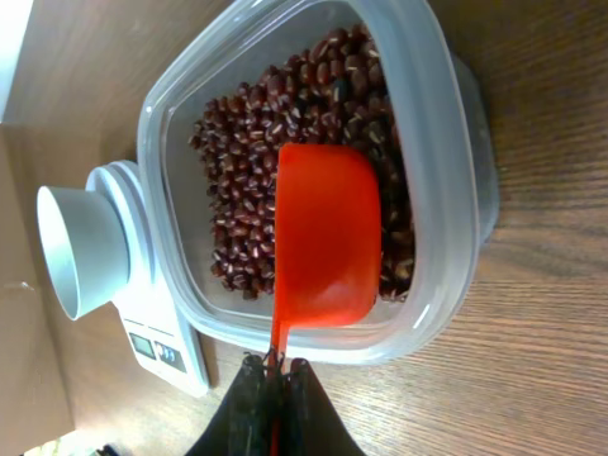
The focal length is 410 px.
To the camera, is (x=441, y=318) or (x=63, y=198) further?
(x=63, y=198)

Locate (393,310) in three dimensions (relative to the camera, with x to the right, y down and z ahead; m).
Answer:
(0.024, 0.023, 0.115)

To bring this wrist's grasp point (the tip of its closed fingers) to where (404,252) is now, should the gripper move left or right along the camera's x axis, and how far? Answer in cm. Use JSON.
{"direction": "right", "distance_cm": 3.5}

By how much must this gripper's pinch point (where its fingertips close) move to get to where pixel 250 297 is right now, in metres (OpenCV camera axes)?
(-0.020, -0.004, 0.090)

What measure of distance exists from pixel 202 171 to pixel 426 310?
148mm

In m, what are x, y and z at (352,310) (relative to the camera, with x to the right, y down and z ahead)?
(0.012, 0.021, 0.107)

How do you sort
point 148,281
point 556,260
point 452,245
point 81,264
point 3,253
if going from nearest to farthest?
point 452,245
point 556,260
point 81,264
point 148,281
point 3,253

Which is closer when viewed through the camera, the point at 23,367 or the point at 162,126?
the point at 162,126

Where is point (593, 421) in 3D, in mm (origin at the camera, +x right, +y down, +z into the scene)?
(100, 67, 147)

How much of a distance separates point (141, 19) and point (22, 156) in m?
0.706

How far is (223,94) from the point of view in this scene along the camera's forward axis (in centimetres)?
17.3

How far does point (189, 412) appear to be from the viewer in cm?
41.9

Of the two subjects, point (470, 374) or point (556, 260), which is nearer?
point (556, 260)

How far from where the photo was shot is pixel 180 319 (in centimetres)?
34.3

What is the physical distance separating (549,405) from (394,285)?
84 millimetres

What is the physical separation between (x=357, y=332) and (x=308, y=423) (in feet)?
0.204

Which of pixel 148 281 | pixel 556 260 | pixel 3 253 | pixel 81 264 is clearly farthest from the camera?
pixel 3 253

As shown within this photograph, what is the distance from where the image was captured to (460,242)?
9.3 cm

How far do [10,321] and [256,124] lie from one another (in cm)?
110.3

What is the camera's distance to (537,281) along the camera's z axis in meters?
0.152

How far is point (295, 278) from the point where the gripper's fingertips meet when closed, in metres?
0.024

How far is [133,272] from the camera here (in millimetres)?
350

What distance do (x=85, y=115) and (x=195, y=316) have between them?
0.409m

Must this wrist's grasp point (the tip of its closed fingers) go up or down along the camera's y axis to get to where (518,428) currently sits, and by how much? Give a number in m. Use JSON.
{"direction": "down", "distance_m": 0.045}

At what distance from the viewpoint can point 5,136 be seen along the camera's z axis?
96.7 centimetres

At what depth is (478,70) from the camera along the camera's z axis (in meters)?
0.152

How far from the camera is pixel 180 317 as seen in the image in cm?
34.3
